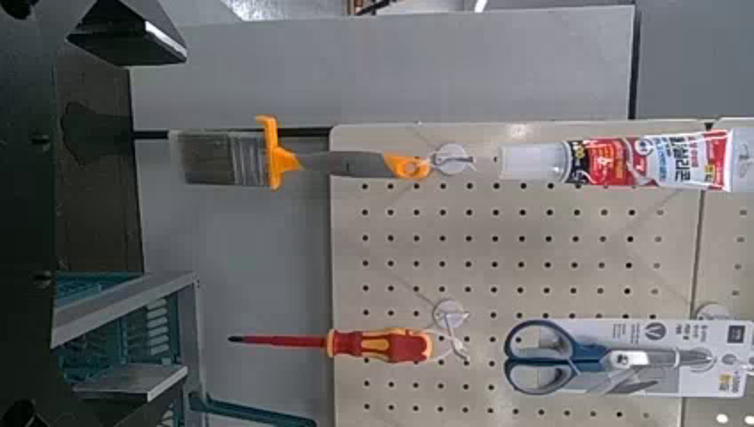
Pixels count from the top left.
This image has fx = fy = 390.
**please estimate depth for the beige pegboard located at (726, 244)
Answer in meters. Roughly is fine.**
around 0.41 m

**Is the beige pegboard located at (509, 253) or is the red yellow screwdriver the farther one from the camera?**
the beige pegboard

